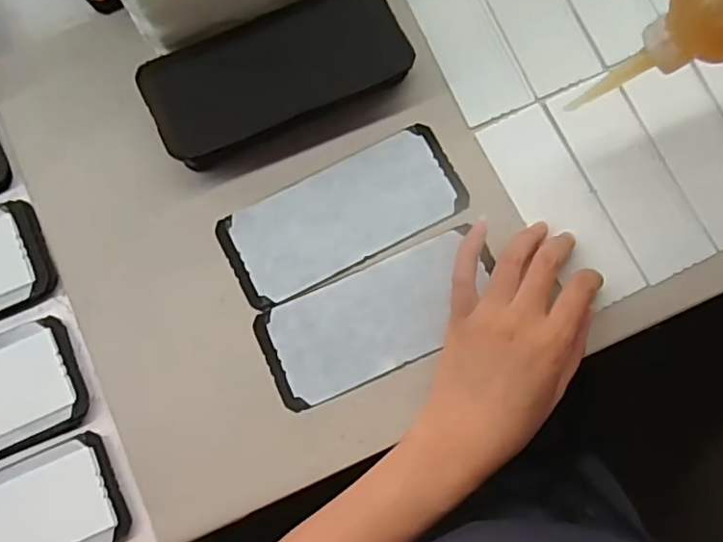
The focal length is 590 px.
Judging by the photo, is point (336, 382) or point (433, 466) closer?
point (433, 466)

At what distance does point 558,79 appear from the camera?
1.369 feet

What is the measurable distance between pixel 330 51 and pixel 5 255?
25.7cm

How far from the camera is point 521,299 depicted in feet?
1.13

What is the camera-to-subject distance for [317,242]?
39.9 centimetres

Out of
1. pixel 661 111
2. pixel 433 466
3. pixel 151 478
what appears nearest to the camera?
pixel 433 466

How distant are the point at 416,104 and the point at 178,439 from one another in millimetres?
278

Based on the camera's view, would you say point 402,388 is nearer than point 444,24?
Yes

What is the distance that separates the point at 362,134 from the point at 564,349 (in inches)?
8.01

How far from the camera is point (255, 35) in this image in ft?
1.40

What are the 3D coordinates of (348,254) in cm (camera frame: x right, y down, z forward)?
(-0.8, -1.0, 39.7)

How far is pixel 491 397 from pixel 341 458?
10.4 centimetres

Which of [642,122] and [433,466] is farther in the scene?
[642,122]

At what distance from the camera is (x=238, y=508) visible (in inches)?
14.35

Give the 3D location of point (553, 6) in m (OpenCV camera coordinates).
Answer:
(0.138, -0.188, 0.430)

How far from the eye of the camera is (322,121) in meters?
0.42

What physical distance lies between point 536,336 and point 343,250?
13.9 centimetres

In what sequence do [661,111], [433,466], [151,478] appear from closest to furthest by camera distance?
[433,466]
[151,478]
[661,111]

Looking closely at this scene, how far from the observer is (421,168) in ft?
1.34

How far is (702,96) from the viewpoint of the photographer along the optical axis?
41.0 cm

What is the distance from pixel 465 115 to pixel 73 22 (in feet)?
0.93

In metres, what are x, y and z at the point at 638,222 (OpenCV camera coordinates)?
(0.189, -0.032, 0.396)

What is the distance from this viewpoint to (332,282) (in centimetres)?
39.2
